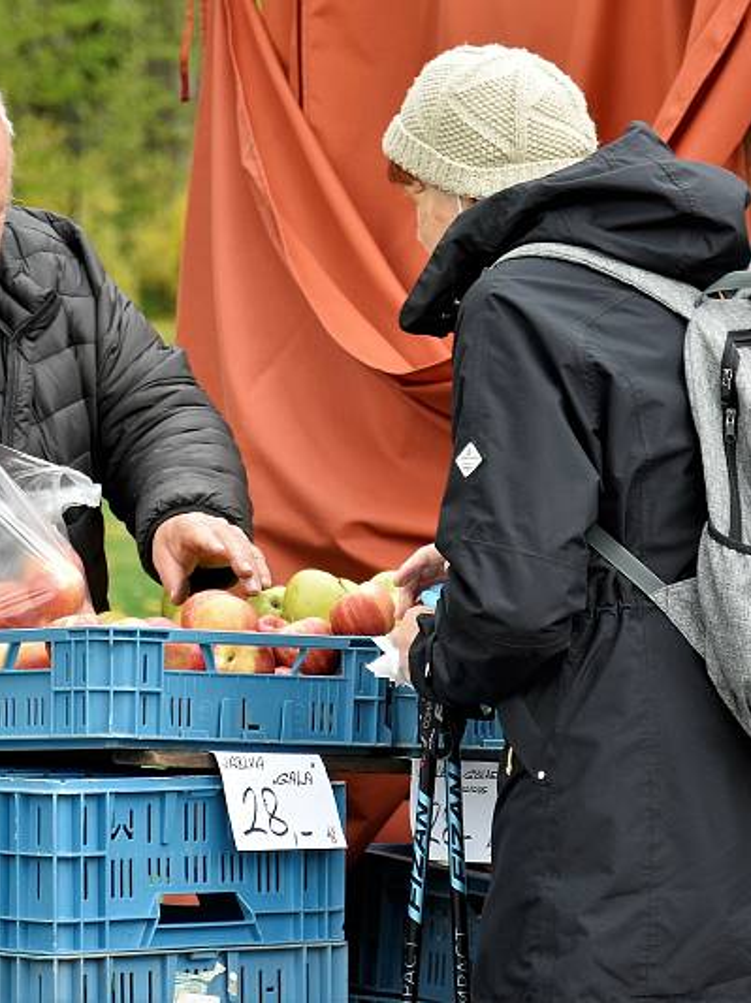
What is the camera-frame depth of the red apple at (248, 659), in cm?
759.8
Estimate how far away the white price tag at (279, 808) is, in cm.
702.3
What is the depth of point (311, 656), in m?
7.57
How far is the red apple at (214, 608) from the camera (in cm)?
807.0
